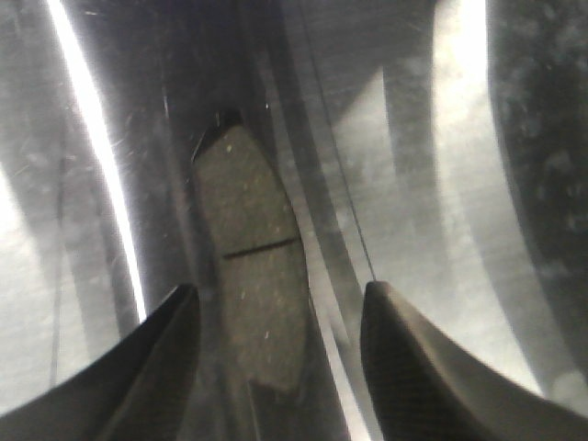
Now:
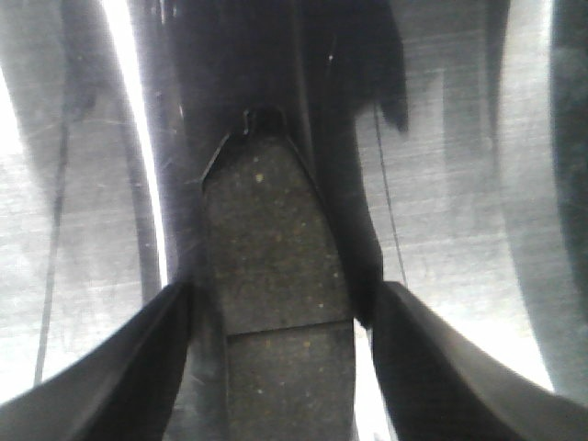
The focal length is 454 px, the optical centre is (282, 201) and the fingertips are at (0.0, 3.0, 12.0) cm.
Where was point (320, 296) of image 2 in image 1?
[276, 223]
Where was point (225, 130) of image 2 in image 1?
[205, 126]
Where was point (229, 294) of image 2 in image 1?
[216, 227]
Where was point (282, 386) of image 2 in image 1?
[258, 289]
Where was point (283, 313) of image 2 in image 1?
[254, 237]
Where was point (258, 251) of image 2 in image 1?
[233, 196]
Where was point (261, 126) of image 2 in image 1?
[227, 120]
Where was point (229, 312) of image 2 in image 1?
[217, 240]
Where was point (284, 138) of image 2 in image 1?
[242, 124]
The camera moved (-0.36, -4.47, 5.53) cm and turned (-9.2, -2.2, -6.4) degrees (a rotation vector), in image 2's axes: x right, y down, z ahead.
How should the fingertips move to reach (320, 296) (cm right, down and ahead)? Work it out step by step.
In image 1: (276, 223)
Lens distortion: small
Corrected for the turn = (276, 223) rotated by (9.2, 2.2, 6.4) degrees = (295, 150)
Disparity in y = 150 - 296 = -146 px
Pixels from centre = 150 - 201 = -51 px
Depth = (focal length × move down - pixels from centre × move ahead) / disparity = (454 × (-4.47) - (-51) × 5.53) / (-146) = (-2029.38 - (-282.03)) / (-146) = -1747.35 / (-146) = 12.0 cm
Right of the camera = (x - centre x) × depth / focal length = (320 - 282) × 12.0 / 454 = 1.0 cm
Down from the camera = (y - centre y) × depth / focal length = (296 - 201) × 12.0 / 454 = 2.5 cm
From the fingertips = (right, down, depth) - fingertips = (1.0, 2.5, 12.0) - (0.0, 3.0, 12.0) = (1.0, -0.5, 0.0) cm
Between the fingers? yes
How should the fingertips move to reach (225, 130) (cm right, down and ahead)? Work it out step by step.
In image 1: (205, 126)
Lens distortion: small
Corrected for the turn = (205, 126) rotated by (9.2, 2.2, 6.4) degrees = (233, 42)
Disparity in y = 42 - 130 = -88 px
Pixels from centre = 42 - 201 = -159 px
Depth = (focal length × move down - pixels from centre × move ahead) / disparity = (454 × (-4.47) - (-159) × 5.53) / (-88) = (-2029.38 - (-879.27)) / (-88) = -1150.11 / (-88) = 13.1 cm
Right of the camera = (x - centre x) × depth / focal length = (225 - 282) × 13.1 / 454 = -1.6 cm
Down from the camera = (y - centre y) × depth / focal length = (130 - 201) × 13.1 / 454 = -2.0 cm
From the fingertips = (right, down, depth) - fingertips = (-1.6, -2.0, 13.1) - (0.0, 3.0, 12.0) = (-1.6, -5.0, 1.1) cm
Between the fingers? no
